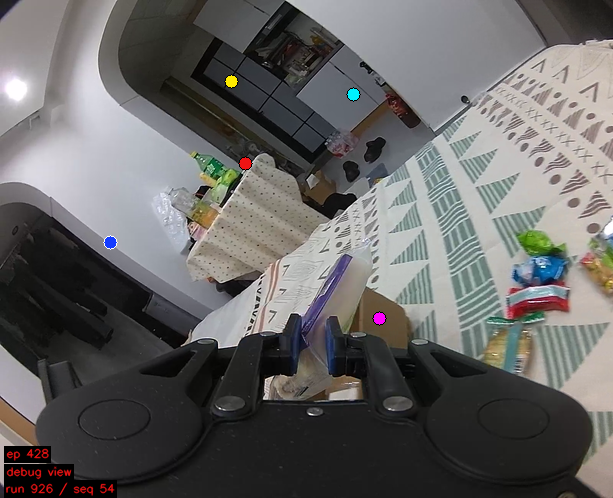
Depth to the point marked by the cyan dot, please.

Roughly 2.34 meters

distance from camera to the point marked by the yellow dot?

Roughly 2.81 meters

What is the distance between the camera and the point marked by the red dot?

Roughly 2.96 meters

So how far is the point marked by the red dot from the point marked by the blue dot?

Roughly 1.82 meters

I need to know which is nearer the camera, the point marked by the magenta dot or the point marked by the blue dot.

The point marked by the magenta dot

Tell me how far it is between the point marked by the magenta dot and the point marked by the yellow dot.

Roughly 3.42 meters

